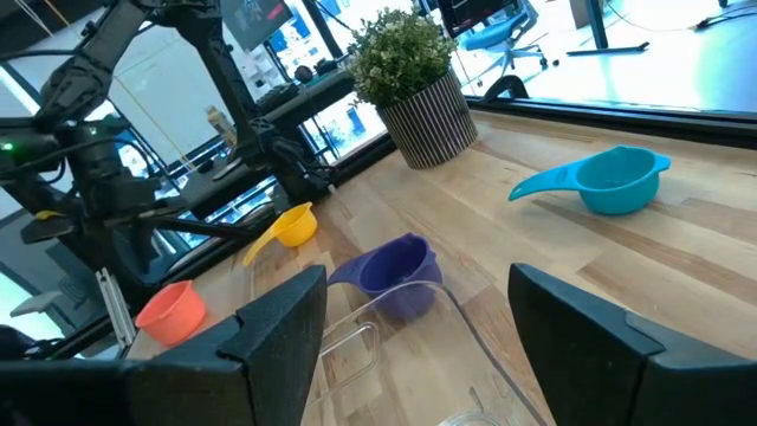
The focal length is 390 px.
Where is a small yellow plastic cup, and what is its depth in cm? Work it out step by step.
Location: (292, 228)
Edge pixels: (249, 250), (315, 216)
Size in pixels = √((315 - 249)² + (250 - 216)²) = 74 px
Actual size ≈ 11.7 cm
Distance from the camera = focal length · actual size / size in pixels = 390 · 11.7 / 74 = 61.7 cm
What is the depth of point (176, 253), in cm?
87.3
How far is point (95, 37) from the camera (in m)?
0.512
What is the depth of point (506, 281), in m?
0.336
